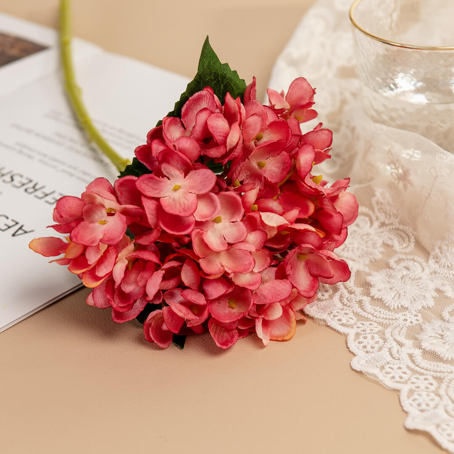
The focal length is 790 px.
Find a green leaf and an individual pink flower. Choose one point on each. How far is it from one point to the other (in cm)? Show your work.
Green leaf: pixel (201, 81), depth ≈ 43.5 cm
Individual pink flower: pixel (96, 213), depth ≈ 40.2 cm
Gap across the image ≈ 9.0 cm
Depth gap = 43.5 - 40.2 = 3.3 cm
Straight-line distance = √(gap across the image² + depth gap²) = √(9.0² + 3.3²) = 9.6 cm
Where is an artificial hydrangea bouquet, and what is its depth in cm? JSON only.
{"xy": [213, 217], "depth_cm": 39.9}
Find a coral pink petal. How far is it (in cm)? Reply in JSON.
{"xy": [231, 305], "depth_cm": 41.5}
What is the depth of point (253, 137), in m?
0.414
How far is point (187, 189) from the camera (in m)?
0.397
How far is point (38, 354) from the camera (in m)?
0.439
